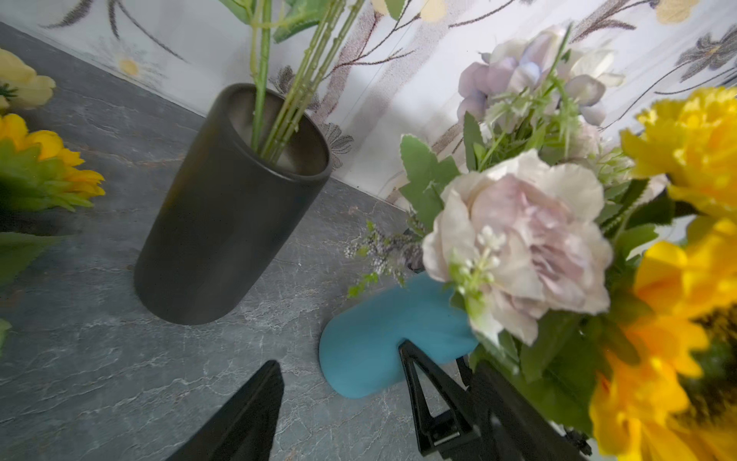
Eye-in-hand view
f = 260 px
Is the distance from the camera to the spot at pixel column 530, row 203 smaller than the distance from the camera to the spot at pixel column 306, row 302?
1) Yes
2) No
Answer: 1)
What depth would a depth sensor at the camera report for the spot at pixel column 89, row 173?
1) 0.127 metres
2) 0.043 metres
3) 0.219 metres
4) 0.074 metres
Answer: 3)
closer one? the spot at pixel column 303, row 15 / the spot at pixel column 240, row 416
1) the spot at pixel column 240, row 416
2) the spot at pixel column 303, row 15
Answer: 1)
Of the spot at pixel column 196, row 417 and the spot at pixel column 350, row 170, which one is farther from the camera?
1) the spot at pixel column 196, row 417
2) the spot at pixel column 350, row 170
Answer: 2)
